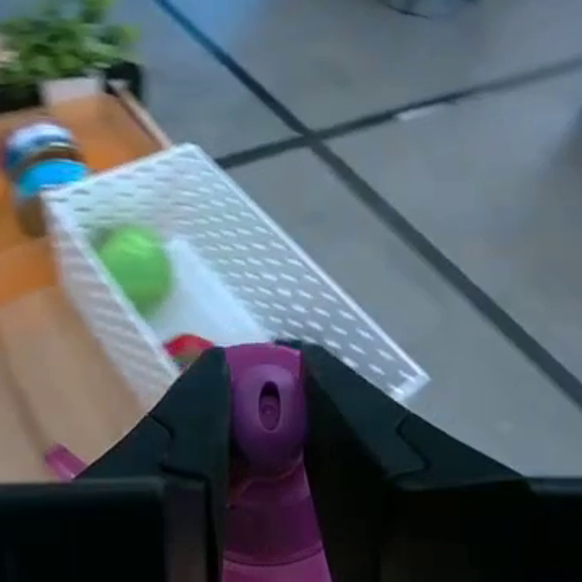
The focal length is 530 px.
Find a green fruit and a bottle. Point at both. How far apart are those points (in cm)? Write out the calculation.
Green fruit: at (133, 257), depth ~ 43.9 cm
Bottle: at (265, 461), depth ~ 9.1 cm
Offset in the image plane ~ 9.9 cm
Depth offset = 43.9 - 9.1 = 34.8 cm
Straight-line distance = sqrt(offset in the image plane**2 + depth offset**2) = sqrt(9.9**2 + 34.8**2) = 36.2 cm
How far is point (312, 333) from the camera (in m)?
0.431
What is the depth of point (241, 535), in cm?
10.0
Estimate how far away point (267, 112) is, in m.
2.263
